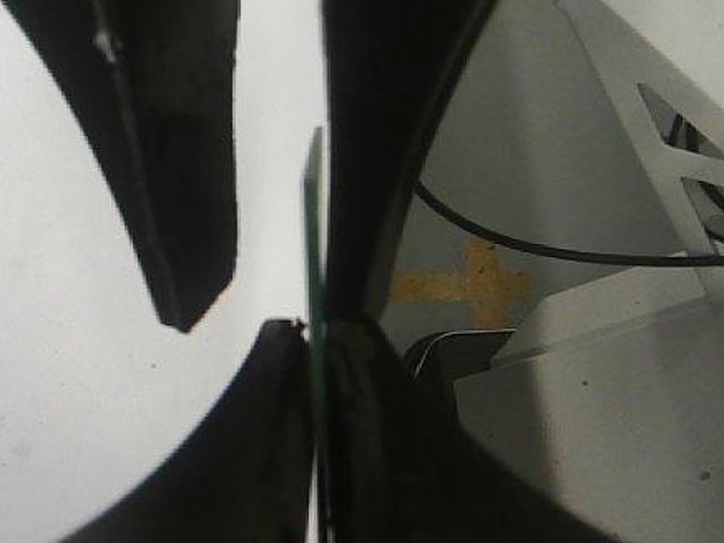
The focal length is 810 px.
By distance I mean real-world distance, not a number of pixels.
What's the straight distance from the point at <155, 334> over to the point at <357, 324>? ~6.8 in
From where this photo was taken, how far away is the point at <357, 324>? ~4.8 in
Checking: how far is the point at <600, 223> from my camera right now? ~46.2 in
From the camera, how far is the point at <34, 42>? ~4.4 in
Judging from the image, how far is the point at <665, 412> from the point at <34, 42>? ~21.2 in
Depth reading at the point at <155, 334>? ~11.0 in
what is distance of the point at <665, 412> to the camera ~22.6 in
depth from camera for the point at <434, 228> ~45.2 in
